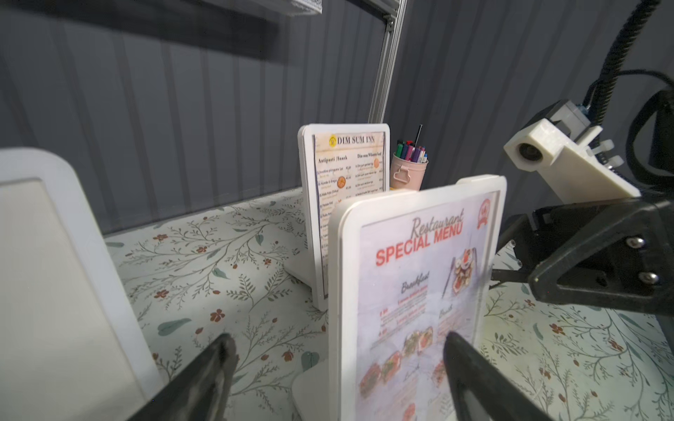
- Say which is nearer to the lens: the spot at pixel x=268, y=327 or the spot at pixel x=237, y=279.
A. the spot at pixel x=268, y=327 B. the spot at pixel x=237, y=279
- A
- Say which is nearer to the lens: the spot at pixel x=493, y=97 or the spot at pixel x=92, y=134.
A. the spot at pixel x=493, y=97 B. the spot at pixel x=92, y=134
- B
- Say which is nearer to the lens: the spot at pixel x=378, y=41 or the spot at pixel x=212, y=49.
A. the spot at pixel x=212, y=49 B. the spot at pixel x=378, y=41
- A
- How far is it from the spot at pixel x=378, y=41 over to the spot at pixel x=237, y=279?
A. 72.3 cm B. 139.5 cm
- A
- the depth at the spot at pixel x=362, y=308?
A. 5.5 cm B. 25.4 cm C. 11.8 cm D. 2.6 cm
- C
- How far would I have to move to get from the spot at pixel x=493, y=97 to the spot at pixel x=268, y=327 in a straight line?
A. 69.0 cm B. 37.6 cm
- A
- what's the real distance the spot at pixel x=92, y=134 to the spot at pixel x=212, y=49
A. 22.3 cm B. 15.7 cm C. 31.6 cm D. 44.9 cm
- A
